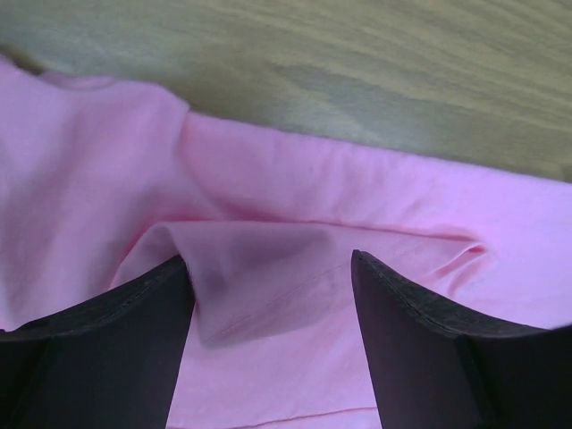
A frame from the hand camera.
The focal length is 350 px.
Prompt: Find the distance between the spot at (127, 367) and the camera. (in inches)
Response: Roughly 3.4 inches from the viewpoint.

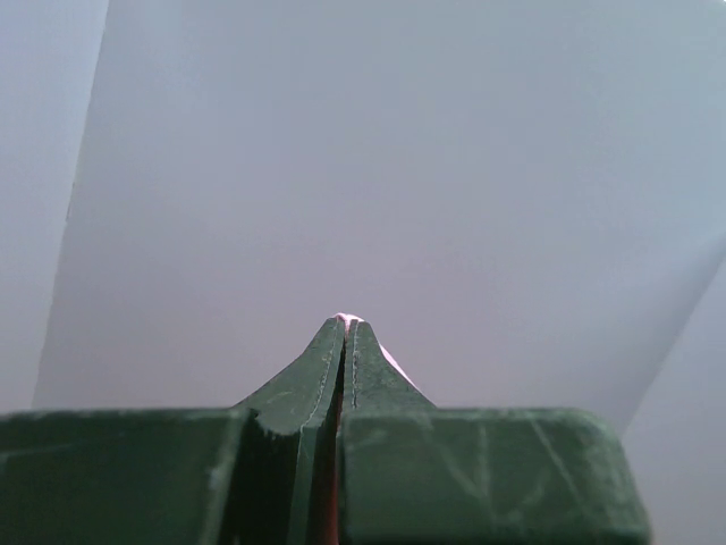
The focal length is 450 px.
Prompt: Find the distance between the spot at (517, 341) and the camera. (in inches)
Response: Roughly 34.4 inches from the viewpoint.

